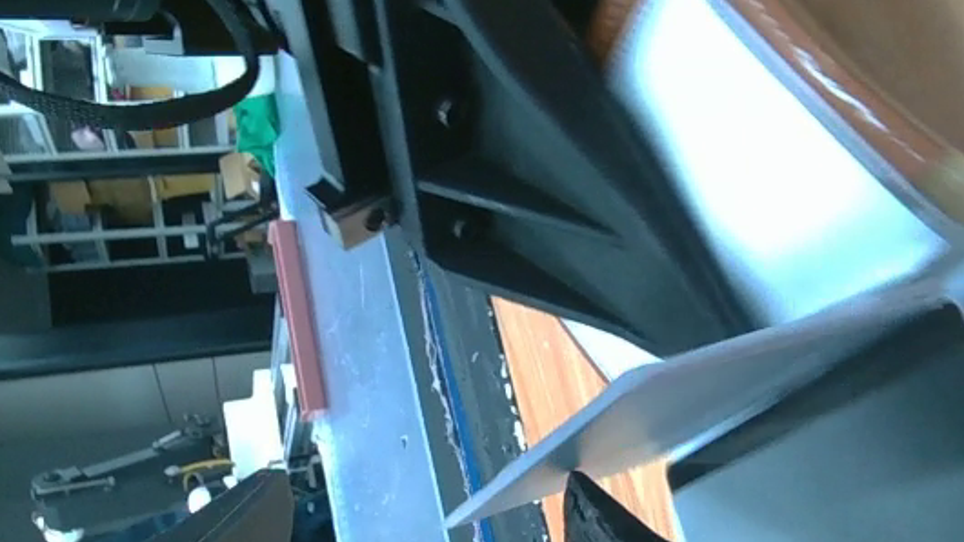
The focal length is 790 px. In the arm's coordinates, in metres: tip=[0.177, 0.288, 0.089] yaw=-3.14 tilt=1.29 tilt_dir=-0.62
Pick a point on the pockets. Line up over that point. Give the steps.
Pockets: at (888, 495)
Spot straight below the gripper: (692, 446)
Gap right in the picture ≈ 0.049 m
Gap up in the picture ≈ 0.009 m, ignoring height (the point only appears below the landing spot because of the viewpoint)
Picture right, in the arm's axes = (cos(yaw), sin(yaw)) = (cos(-3.14), sin(-3.14)) = (-1.000, -0.002)
Picture up, in the arm's axes = (-sin(yaw), cos(yaw)) = (0.002, -1.000)
Move = gap right × picture right + gap up × picture up = 0.049 × (-1.000, -0.002) + 0.009 × (0.002, -1.000) = (-0.049, -0.009) m
New position = tip + move = (0.177, 0.288) + (-0.049, -0.009) = (0.128, 0.279) m
Length of the move = √((-0.049)² + (-0.009)²) = 0.050 m
Lined up to begin with (within 0.02 m)? 0.050 ≥ 0.02, so no
